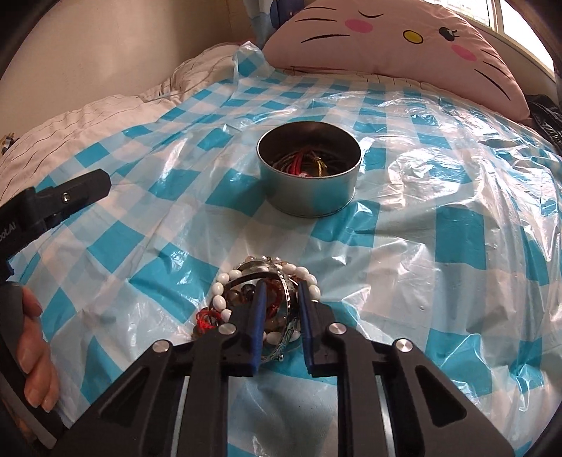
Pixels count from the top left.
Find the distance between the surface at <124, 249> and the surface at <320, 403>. 220 mm
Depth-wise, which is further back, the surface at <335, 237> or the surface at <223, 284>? the surface at <335, 237>
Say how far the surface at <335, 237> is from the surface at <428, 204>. 100 mm
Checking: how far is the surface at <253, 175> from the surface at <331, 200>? 96 mm
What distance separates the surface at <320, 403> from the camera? 89 mm
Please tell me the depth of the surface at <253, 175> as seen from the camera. 232 mm
